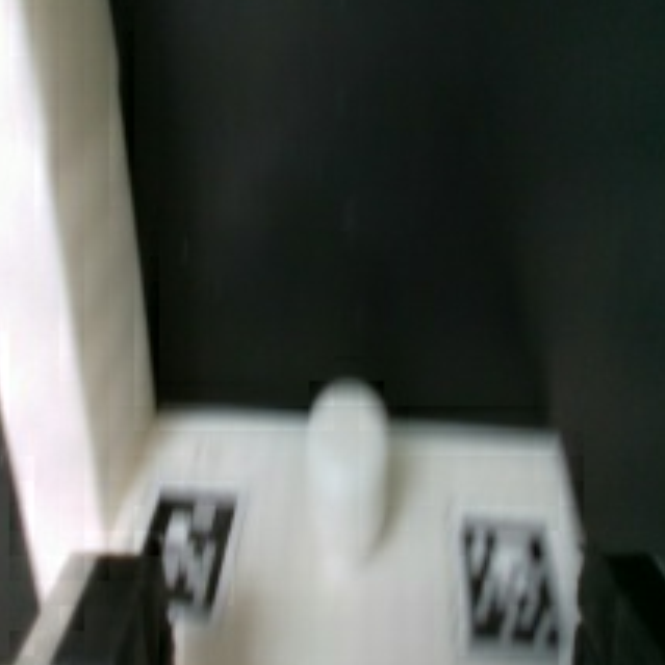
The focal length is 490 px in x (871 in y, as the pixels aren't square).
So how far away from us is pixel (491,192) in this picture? 11.9 centimetres.
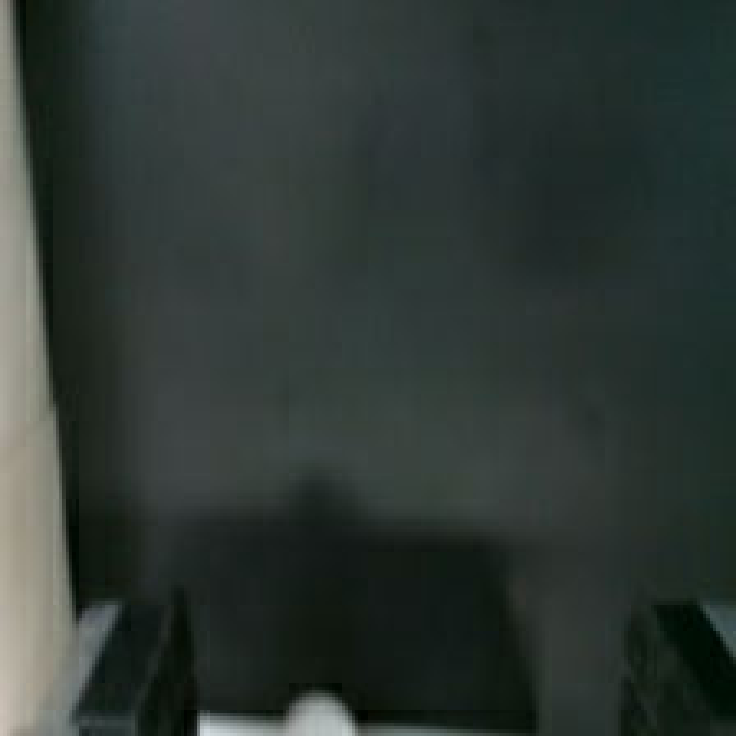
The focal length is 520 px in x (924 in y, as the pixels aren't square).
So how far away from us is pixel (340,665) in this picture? 13.5 centimetres.
